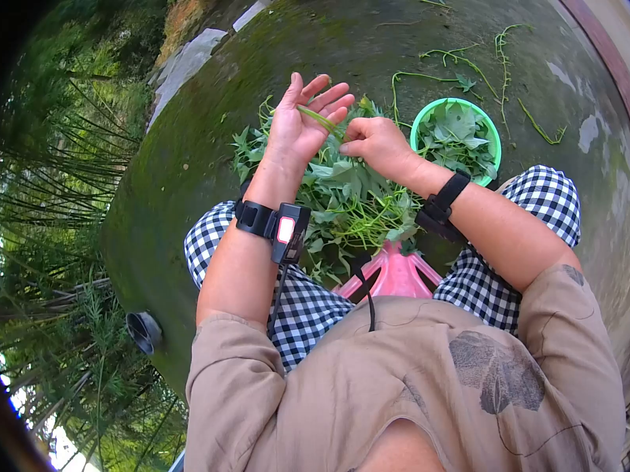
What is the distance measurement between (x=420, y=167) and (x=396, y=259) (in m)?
0.367

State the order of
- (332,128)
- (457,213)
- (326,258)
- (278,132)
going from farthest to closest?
1. (326,258)
2. (332,128)
3. (278,132)
4. (457,213)

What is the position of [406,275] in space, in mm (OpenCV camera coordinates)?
(208, 91, 525)

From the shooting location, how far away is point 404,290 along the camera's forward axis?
47.6cm

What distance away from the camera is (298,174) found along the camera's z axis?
302mm

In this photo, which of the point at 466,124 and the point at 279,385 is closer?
the point at 279,385

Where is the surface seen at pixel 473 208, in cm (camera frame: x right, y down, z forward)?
(17.8, -3.2, 23.2)

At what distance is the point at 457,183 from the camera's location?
0.804 ft

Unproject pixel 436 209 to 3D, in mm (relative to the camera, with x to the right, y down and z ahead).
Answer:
(148, -33, 269)

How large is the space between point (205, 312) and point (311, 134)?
10.60 inches

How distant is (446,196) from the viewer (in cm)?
25.1

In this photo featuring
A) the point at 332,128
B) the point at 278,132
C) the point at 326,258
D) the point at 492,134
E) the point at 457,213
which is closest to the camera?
the point at 457,213

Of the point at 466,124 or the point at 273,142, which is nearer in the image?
the point at 273,142

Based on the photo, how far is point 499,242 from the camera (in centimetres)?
21.4

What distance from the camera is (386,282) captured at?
0.543m

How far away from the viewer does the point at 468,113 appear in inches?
21.13

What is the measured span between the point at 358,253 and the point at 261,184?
561 mm

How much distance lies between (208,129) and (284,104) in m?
0.717

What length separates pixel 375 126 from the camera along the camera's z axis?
27.6 cm

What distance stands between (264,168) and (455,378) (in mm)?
302

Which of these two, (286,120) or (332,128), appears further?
(332,128)

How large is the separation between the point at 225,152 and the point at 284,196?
2.268 feet

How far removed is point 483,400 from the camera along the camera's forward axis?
130 mm
